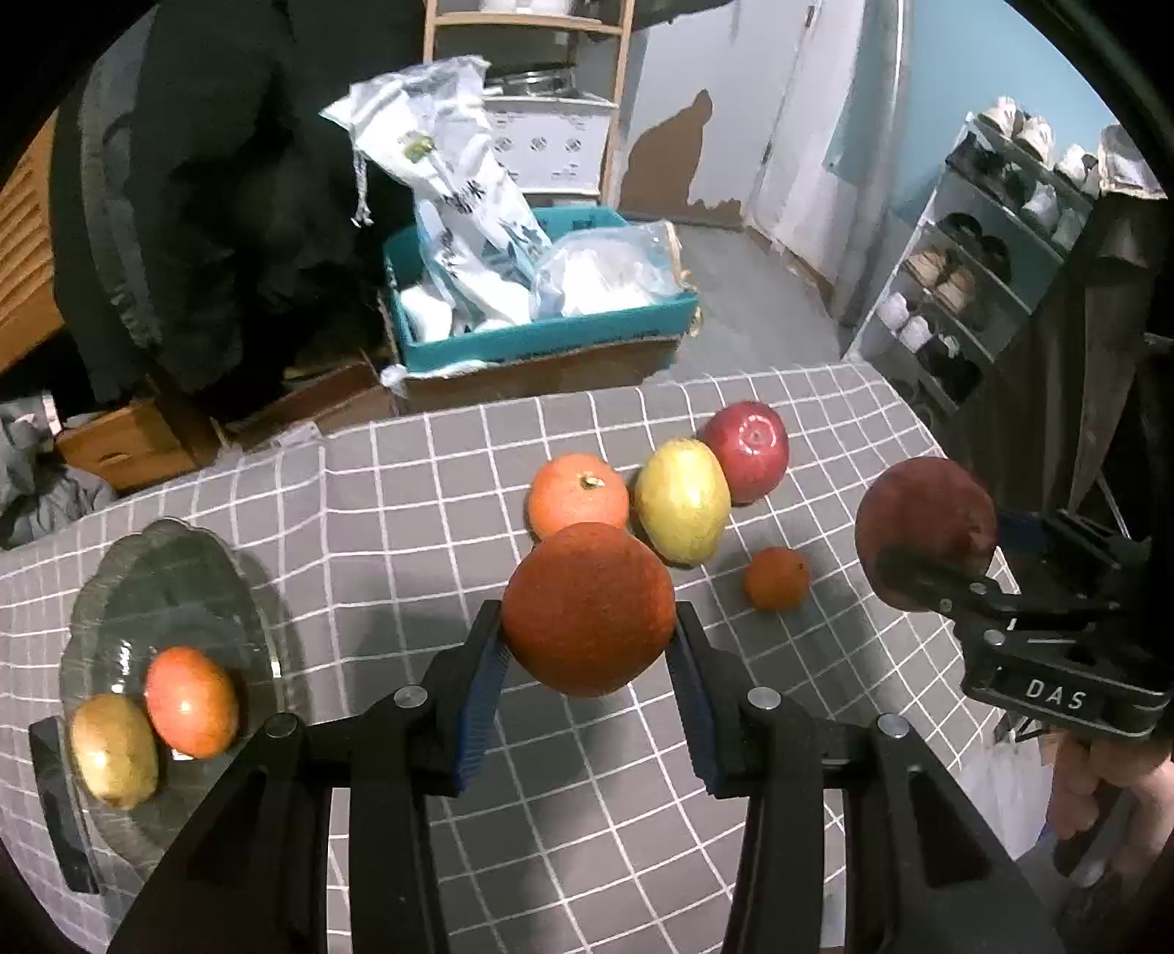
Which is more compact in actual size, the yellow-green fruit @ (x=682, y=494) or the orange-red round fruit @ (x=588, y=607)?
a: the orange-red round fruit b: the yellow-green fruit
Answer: a: the orange-red round fruit
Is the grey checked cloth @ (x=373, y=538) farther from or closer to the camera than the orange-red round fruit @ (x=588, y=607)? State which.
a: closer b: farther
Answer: b: farther
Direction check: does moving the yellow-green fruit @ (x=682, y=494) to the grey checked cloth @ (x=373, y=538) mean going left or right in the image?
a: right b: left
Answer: b: left
